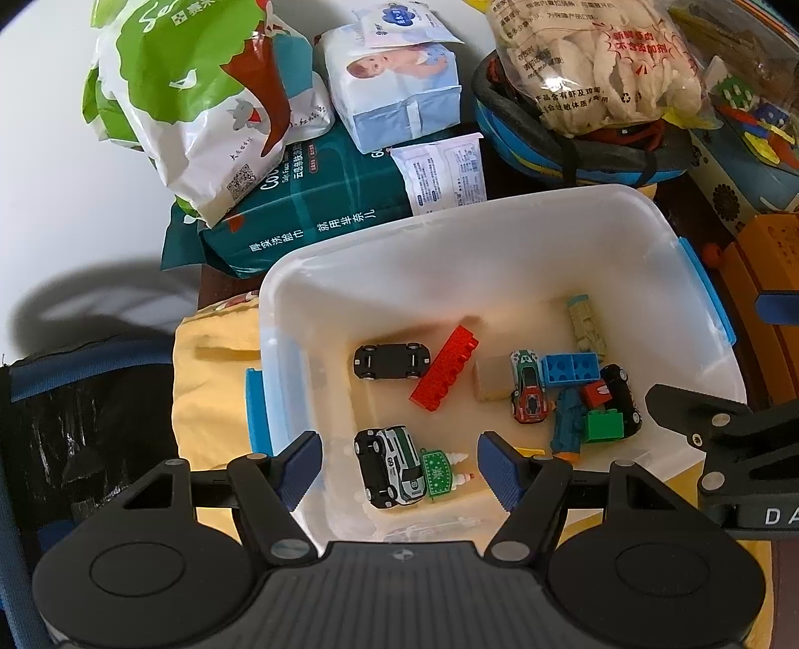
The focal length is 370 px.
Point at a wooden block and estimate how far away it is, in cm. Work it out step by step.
Location: (495, 384)
Endpoints: (490, 357), (496, 400)
Size in pixels = sqrt((496 - 490)^2 + (400 - 357)^2) = 43 px
Actual size: about 3.6 cm
Distance from the camera = focal length * actual size / size in pixels = 370 * 3.6 / 43 = 31.0 cm
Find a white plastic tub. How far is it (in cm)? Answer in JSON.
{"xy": [503, 266], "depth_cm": 26.7}
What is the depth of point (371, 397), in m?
0.325
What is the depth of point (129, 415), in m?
0.547
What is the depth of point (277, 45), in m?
0.219
